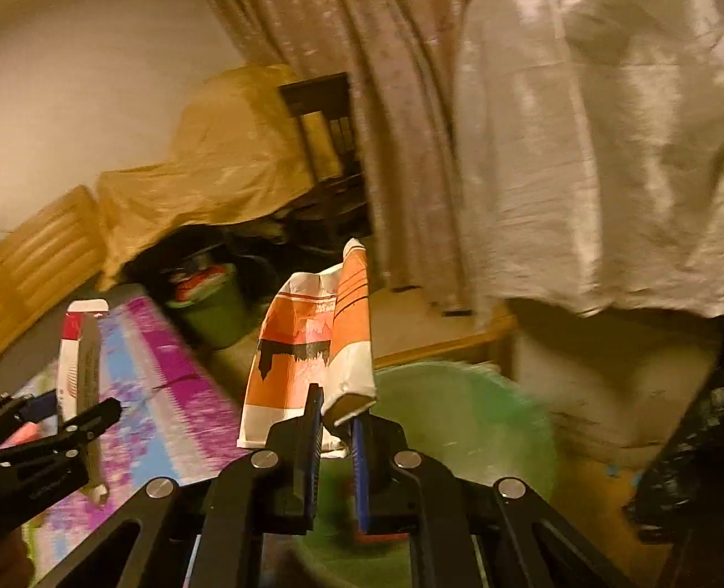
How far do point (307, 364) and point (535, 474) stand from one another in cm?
24.2

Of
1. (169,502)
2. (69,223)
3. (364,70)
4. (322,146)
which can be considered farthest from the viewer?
(69,223)

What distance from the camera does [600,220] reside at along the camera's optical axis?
275mm

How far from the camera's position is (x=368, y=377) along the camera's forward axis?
3.97 inches

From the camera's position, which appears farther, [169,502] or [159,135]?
[159,135]

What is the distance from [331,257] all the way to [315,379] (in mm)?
1382

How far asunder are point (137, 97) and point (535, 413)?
2360mm

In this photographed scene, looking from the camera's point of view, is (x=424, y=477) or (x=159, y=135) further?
(x=159, y=135)

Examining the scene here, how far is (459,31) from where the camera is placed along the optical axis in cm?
80.5

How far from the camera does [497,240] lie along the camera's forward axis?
0.44 metres

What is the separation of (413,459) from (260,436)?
0.07 meters

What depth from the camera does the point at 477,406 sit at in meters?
0.35

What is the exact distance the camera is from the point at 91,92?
1.28 metres

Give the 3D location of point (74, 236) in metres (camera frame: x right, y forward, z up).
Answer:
(-1.625, 1.406, 0.351)

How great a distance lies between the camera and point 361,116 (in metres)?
1.14

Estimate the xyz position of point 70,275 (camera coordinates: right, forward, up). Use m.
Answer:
(-1.645, 1.411, 0.127)

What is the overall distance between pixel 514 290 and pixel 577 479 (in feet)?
1.93

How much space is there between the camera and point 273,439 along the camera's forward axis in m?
0.09

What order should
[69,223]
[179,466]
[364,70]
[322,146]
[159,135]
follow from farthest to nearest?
[159,135], [69,223], [322,146], [364,70], [179,466]

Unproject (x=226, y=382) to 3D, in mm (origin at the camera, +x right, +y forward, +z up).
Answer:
(-550, 1280, -359)

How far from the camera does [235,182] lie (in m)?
1.40

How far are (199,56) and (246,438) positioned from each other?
244.3 centimetres

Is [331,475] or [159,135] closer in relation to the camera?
[331,475]
